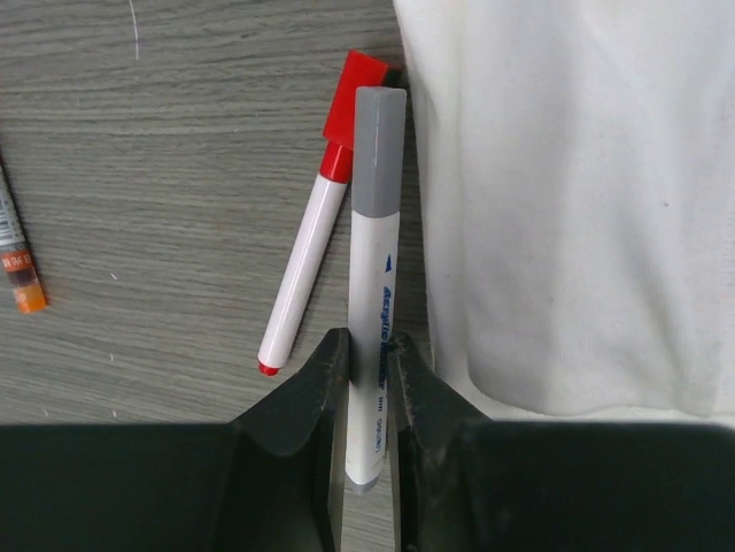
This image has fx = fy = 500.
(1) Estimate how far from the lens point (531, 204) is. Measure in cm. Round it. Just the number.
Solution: 11
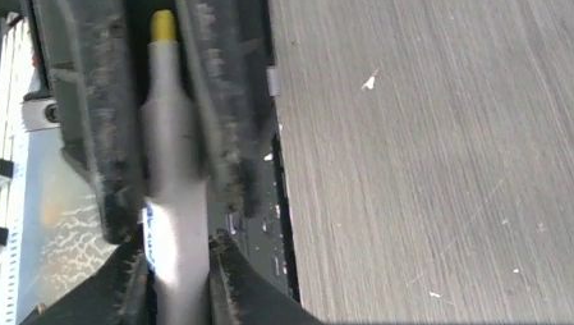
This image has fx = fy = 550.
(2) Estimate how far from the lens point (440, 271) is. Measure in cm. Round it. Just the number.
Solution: 43
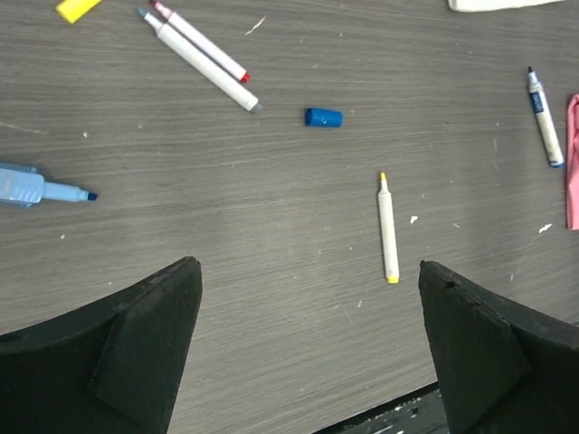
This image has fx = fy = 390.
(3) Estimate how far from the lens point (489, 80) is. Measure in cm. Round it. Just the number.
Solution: 44
